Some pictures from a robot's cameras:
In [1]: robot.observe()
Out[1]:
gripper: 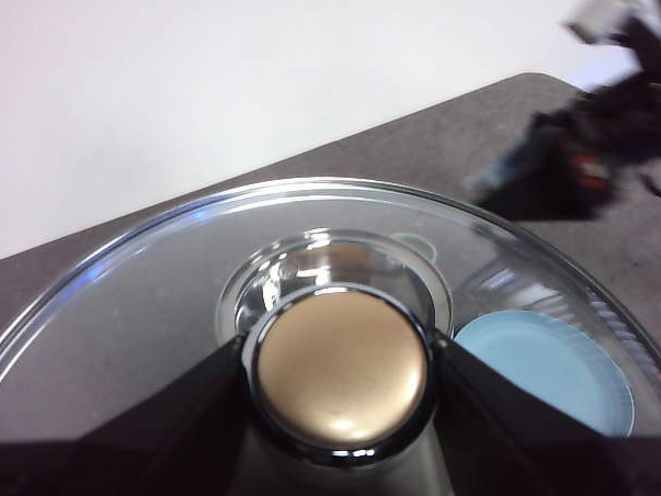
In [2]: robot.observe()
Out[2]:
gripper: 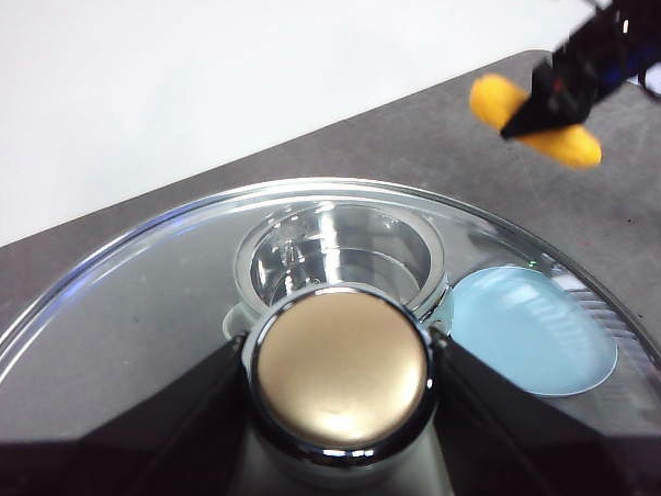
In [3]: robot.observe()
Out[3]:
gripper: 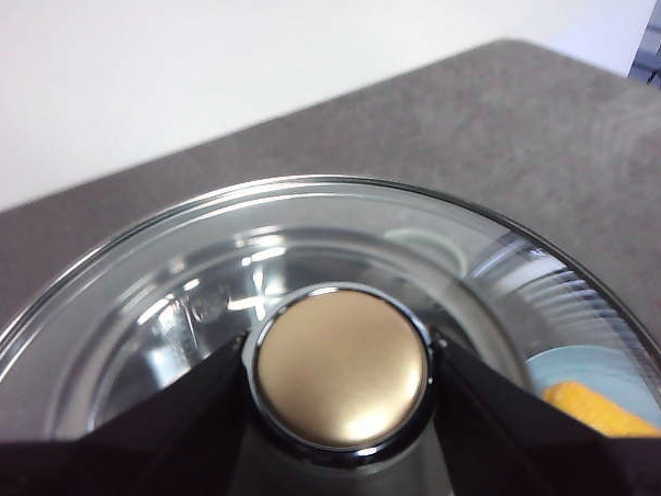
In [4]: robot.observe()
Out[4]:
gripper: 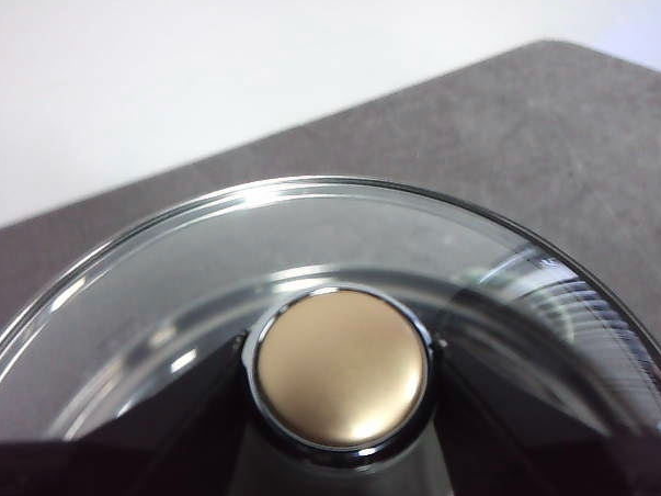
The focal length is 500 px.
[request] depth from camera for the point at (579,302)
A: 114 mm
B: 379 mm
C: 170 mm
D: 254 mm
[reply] C
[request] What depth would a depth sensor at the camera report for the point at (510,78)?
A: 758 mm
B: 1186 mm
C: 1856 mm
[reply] A
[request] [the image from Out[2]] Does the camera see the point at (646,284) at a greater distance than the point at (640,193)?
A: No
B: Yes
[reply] A
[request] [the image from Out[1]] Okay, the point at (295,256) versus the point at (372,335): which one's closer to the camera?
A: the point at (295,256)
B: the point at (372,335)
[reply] B
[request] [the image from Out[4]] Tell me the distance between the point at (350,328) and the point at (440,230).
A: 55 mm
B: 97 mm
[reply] B
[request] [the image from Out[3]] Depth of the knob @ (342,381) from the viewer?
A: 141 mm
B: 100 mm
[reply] B
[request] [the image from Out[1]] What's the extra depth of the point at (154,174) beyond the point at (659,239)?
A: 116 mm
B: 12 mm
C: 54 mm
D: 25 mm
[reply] A
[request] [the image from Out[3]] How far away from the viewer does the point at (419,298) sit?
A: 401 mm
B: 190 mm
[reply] B
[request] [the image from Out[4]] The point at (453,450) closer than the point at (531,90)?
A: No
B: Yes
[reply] B
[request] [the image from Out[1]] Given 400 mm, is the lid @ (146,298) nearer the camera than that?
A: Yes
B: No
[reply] A
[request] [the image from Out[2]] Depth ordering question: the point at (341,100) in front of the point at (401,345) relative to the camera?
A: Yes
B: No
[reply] B
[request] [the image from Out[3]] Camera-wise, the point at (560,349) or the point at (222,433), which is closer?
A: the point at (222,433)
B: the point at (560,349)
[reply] A
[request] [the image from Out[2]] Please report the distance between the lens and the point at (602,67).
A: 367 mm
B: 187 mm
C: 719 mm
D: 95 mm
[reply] A
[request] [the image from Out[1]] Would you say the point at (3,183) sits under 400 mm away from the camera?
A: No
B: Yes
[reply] A
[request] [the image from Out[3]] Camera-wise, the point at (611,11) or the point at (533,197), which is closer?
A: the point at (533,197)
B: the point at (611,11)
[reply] A
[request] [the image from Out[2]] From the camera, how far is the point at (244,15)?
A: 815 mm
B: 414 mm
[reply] A
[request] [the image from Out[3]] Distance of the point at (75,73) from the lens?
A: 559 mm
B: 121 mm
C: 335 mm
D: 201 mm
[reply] A
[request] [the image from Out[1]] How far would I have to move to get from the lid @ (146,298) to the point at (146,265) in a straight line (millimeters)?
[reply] 13 mm
